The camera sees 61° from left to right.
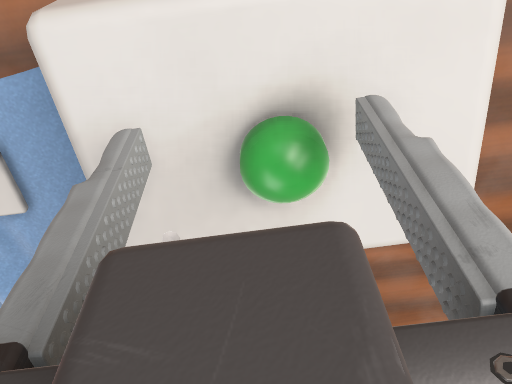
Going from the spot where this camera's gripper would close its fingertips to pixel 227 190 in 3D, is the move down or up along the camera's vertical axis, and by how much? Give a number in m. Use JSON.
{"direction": "down", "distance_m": 0.022}

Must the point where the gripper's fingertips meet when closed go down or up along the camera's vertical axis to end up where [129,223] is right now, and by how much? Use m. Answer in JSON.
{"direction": "down", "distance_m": 0.033}

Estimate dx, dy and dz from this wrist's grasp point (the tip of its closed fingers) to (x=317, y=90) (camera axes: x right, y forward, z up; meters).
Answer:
(0.029, 0.023, 0.022)

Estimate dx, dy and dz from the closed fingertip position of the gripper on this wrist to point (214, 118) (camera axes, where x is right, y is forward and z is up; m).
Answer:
(-0.016, 0.029, 0.010)

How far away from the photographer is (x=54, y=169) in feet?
1.012

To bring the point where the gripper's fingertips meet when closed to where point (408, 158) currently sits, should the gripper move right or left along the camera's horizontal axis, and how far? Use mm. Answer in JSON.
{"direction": "right", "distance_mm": 45}

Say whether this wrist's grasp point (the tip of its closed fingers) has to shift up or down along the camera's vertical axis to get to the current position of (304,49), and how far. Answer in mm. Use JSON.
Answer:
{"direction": "up", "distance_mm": 36}

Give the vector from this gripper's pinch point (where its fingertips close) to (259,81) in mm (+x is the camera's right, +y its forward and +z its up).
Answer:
(4, 20, 25)

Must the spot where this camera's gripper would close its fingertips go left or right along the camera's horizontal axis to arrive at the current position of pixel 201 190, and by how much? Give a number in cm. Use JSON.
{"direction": "left", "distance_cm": 2.5}

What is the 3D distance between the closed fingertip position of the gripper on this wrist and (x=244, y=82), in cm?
3.2

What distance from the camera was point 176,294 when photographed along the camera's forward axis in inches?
1.74

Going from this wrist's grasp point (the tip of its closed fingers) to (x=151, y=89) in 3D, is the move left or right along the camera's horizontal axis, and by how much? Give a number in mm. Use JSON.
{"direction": "left", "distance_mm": 43}

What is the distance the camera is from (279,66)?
0.184m

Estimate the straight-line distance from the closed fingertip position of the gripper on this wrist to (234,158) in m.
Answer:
0.042

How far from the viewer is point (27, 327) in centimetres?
8.6

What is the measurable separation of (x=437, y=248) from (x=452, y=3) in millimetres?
123

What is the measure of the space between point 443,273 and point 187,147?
0.137m

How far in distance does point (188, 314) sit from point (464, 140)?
199 mm

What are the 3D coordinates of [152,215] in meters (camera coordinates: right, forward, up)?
(-0.054, 0.224, -0.012)

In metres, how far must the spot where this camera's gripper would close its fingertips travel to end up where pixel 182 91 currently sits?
0.042
